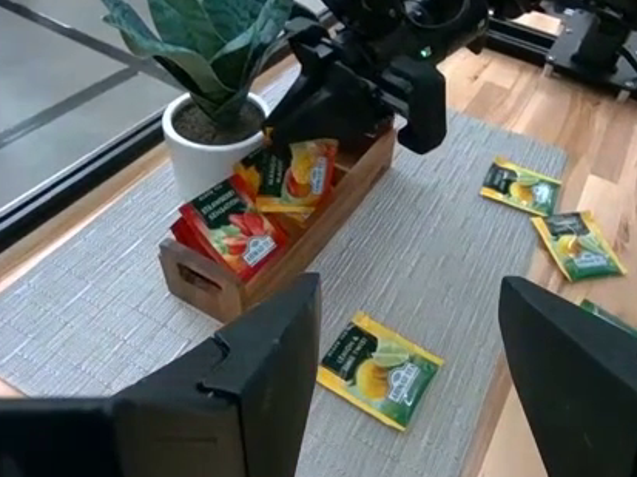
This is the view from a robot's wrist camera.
Q1. How far should the fingers shift up or down, in the wrist frame, to be in line with the yellow-green tea packet at pixel (x=377, y=369) (cm)? Round it. Use signs: + is down.
A1. +18

Q2. What is the depth gap between the gripper fingertips and the white pot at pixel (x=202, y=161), along the approach direction only (cm)? Round it.
A2. 31

Q3. Quick one: lateral offset from the jaws to the yellow-green tea packet at pixel (x=377, y=369) (cm)? Round it. Use signs: + is left.
A3. +1

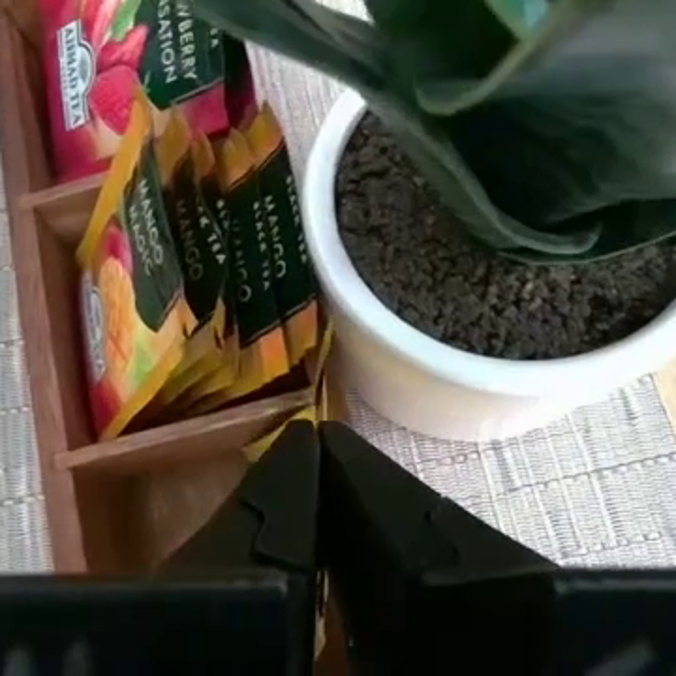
Q4. How far should the fingers shift up or down, in the wrist frame, to be in line with the yellow packet at pixel (x=295, y=284) (cm)? Round it. Positive means down.
A4. -2

Q5. What is the depth gap between the gripper fingertips and the white pot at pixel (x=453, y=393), along the approach direction only (cm)? Round it.
A5. 2

Q6. Quick one: lateral offset from the jaws to the white pot (cm)? Round it. Use signs: + is left.
A6. -3

